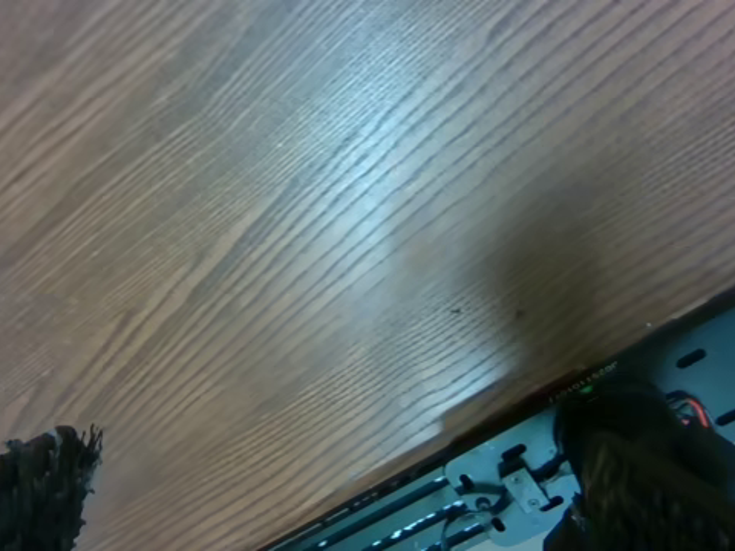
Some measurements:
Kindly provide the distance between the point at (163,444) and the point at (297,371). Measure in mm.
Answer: 127mm
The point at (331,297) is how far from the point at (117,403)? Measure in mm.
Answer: 191mm
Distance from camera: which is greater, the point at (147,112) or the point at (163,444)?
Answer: The point at (163,444)
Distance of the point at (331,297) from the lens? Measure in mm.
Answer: 329mm
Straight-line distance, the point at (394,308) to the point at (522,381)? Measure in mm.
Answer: 94mm
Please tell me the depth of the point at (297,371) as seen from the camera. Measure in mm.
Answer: 344mm
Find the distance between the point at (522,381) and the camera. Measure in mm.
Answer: 323mm
